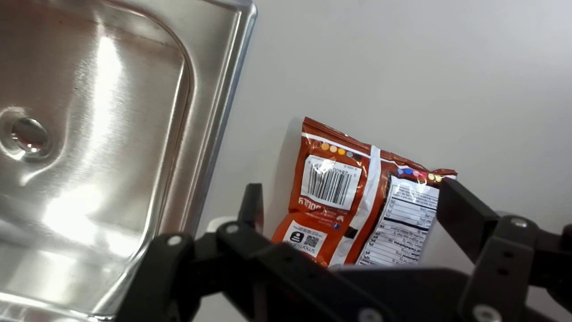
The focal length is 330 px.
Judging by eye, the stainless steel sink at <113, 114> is two hundred sixty-eight millimetres from the camera.
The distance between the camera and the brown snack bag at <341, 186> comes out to two hundred forty-six millimetres.
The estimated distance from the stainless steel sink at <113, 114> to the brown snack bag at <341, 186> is one hundred ninety-three millimetres.
